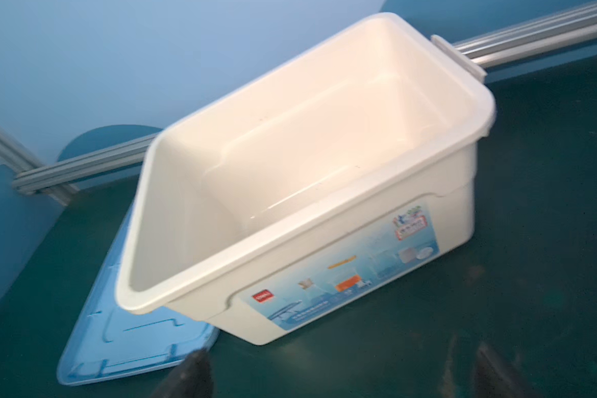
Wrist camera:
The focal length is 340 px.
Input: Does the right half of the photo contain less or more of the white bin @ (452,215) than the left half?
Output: more
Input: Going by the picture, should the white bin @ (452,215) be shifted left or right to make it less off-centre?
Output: left
